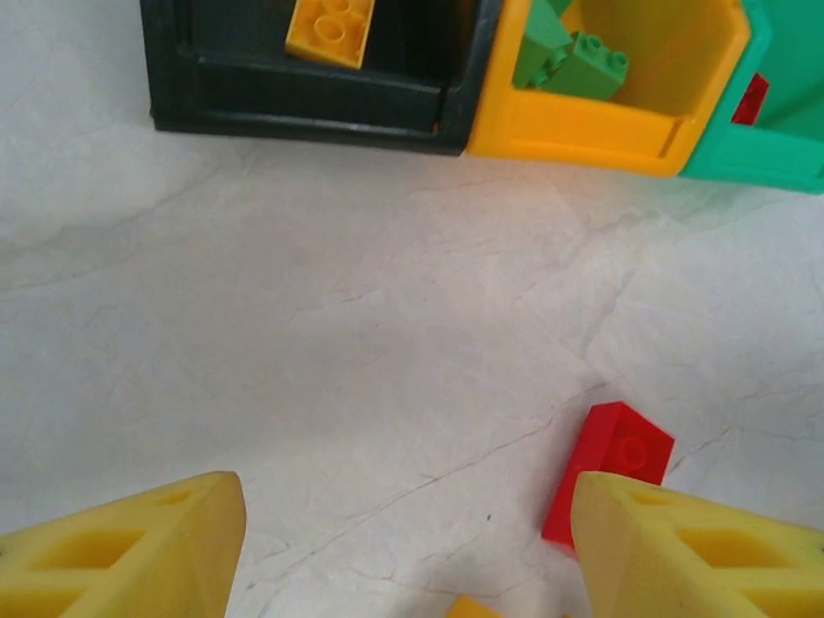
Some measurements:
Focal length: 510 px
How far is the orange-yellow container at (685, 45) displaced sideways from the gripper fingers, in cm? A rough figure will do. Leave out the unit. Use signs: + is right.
13
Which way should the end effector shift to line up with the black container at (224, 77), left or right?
left
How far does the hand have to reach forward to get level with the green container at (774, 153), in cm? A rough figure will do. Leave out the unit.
21
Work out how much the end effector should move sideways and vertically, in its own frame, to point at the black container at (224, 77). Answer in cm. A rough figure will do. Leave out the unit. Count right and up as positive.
(-6, 7)
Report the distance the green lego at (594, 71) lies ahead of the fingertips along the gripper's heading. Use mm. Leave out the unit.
214
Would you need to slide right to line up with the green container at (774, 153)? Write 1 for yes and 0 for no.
1
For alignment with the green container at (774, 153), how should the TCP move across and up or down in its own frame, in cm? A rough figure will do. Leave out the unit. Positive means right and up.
(20, 3)
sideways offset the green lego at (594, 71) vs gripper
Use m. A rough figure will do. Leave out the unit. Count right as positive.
0.10
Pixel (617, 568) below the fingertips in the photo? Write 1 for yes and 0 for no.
1
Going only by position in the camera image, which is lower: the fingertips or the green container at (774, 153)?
the fingertips
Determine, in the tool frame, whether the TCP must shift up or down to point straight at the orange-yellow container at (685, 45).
up
